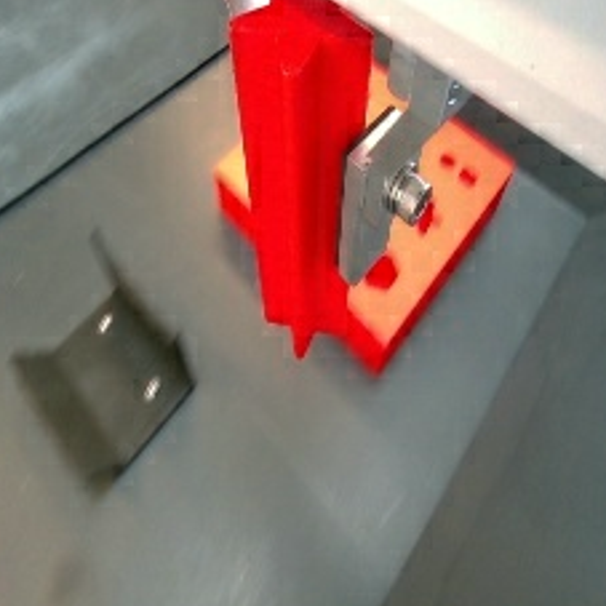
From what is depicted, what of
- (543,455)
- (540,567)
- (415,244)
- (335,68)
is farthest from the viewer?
(415,244)

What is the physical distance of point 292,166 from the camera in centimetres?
10.4

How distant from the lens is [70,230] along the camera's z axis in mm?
463

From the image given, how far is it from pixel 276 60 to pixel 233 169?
14.03 inches

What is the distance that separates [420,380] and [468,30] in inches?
13.92

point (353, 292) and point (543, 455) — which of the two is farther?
point (353, 292)

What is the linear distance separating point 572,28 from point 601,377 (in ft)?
1.133

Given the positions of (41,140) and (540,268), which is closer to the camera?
(540,268)

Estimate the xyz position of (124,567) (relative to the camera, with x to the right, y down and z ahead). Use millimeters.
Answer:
(-141, 156, 326)

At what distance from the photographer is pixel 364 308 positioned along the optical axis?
0.370 metres

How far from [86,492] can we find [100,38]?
41.3cm

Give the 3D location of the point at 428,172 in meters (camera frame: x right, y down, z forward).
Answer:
(0.133, -0.105, 0.442)

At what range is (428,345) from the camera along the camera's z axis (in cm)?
41.4

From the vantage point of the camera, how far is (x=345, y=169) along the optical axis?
11.0 centimetres

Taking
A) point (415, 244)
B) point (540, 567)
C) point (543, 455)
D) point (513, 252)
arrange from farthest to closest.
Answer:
point (513, 252) → point (415, 244) → point (543, 455) → point (540, 567)

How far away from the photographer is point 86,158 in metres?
0.512

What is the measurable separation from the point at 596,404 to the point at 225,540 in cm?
29.8

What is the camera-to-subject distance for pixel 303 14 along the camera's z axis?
0.096 meters

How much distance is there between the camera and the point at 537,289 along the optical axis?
0.445 metres

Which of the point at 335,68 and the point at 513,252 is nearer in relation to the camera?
the point at 335,68

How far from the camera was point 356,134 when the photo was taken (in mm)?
108

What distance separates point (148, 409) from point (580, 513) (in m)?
0.336

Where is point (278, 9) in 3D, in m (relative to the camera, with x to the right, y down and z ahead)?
(-0.006, -0.053, 0.098)
